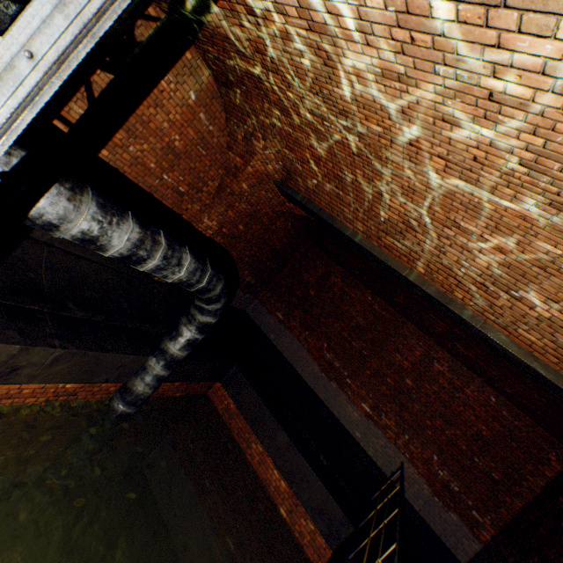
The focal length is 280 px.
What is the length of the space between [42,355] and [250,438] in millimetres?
5349

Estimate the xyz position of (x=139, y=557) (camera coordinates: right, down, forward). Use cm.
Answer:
(-353, 685, 700)

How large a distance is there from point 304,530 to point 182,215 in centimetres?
778

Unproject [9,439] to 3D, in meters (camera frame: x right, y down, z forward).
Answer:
(-4.43, 2.57, 4.58)

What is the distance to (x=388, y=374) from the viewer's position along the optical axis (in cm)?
868

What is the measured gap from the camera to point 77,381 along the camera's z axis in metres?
4.66

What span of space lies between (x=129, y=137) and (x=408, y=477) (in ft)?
34.2

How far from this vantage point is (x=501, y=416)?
7355 millimetres

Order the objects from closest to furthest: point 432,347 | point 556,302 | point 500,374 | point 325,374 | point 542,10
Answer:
point 542,10, point 556,302, point 500,374, point 432,347, point 325,374

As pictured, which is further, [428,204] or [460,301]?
[460,301]

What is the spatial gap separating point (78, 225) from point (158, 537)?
8737mm

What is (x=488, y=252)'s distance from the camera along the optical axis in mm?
3121

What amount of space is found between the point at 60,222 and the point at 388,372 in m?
8.76

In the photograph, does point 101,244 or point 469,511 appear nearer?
point 101,244

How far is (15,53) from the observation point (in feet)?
2.30

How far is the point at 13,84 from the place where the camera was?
0.74 meters

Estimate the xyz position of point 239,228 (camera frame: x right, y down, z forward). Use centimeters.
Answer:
(-121, -155, 818)

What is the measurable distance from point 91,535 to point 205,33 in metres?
10.5

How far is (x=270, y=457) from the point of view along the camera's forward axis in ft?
23.4

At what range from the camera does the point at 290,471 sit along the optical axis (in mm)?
6793

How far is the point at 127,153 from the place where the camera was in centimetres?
515

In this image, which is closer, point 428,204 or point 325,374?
point 428,204

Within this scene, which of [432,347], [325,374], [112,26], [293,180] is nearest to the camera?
[112,26]
